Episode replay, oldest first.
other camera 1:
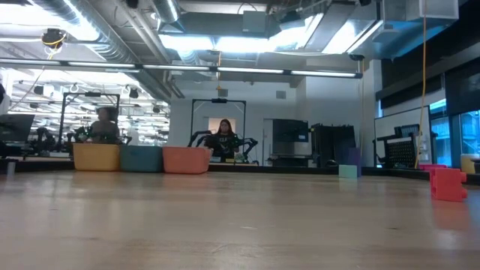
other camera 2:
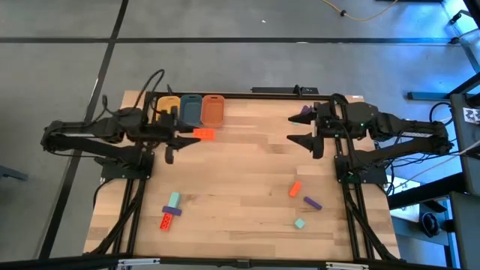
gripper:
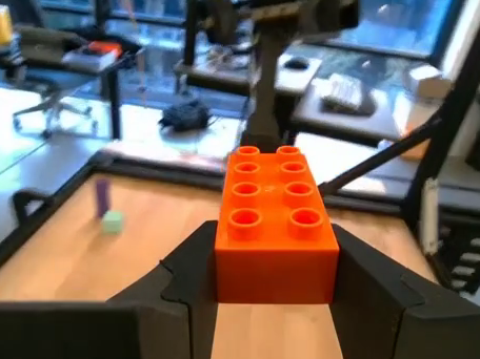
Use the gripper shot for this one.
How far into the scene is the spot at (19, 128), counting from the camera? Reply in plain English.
Somewhere near 290 cm.
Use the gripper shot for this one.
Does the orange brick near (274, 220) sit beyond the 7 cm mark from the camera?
yes
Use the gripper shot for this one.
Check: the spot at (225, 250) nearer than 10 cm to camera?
yes
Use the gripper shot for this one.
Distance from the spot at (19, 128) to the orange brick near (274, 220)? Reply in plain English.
They're about 341 cm apart.
